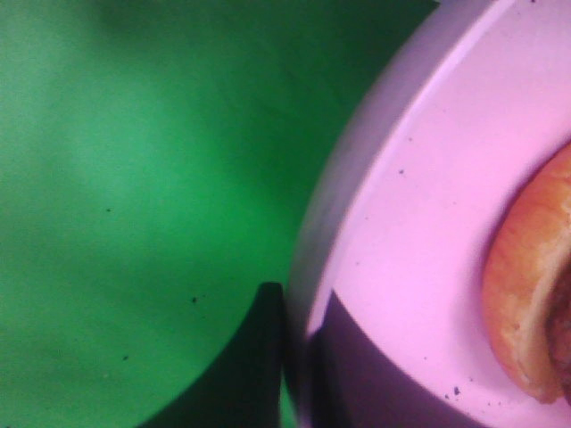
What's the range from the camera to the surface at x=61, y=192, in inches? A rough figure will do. 8
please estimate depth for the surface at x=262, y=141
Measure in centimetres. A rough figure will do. 23
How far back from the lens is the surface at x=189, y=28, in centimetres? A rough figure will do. 20
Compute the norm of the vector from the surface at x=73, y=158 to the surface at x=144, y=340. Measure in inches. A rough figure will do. 4
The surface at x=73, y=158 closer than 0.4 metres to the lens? Yep
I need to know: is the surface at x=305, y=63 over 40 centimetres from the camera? Nope
